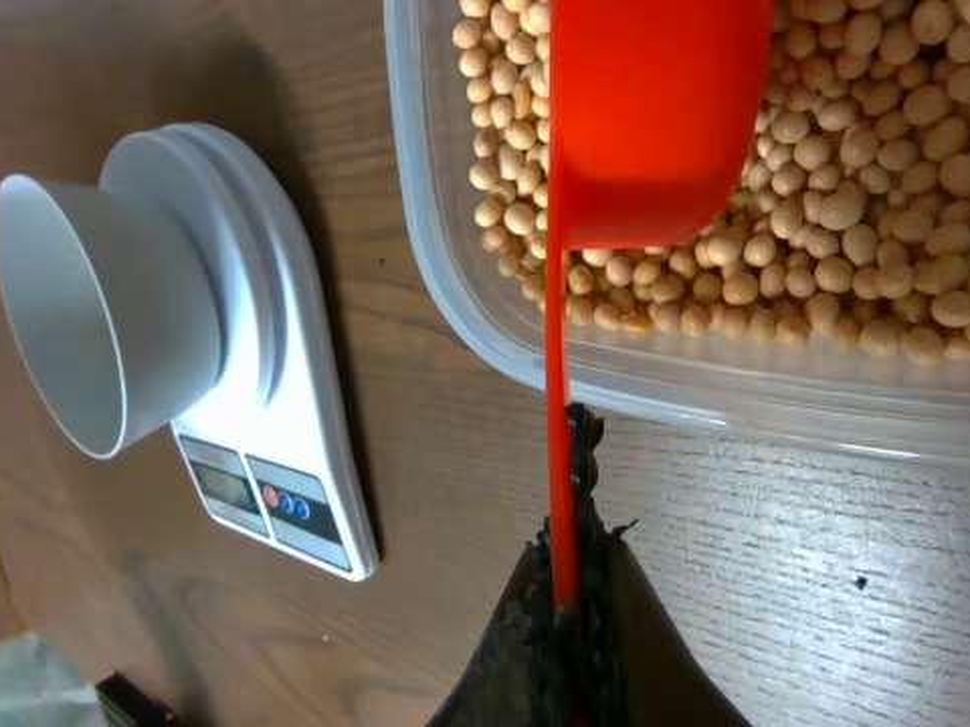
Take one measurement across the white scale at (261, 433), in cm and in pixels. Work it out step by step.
Physical span ≈ 22.1 cm
Opposite edges: (177, 125), (309, 562)
Span in pixels = √((309 − 177)² + (562 − 125)²) = 457 px
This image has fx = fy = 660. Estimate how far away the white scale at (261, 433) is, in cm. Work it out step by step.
Depth = focal length × physical span / span in pixels = 660 × 22.1 / 457 = 31.9 cm
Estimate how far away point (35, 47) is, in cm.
40.9
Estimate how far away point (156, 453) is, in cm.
46.6
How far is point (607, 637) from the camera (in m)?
0.066
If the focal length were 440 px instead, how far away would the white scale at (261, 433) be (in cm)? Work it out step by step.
Depth = focal length × physical span / span in pixels = 440 × 22.1 / 457 = 21.3 cm
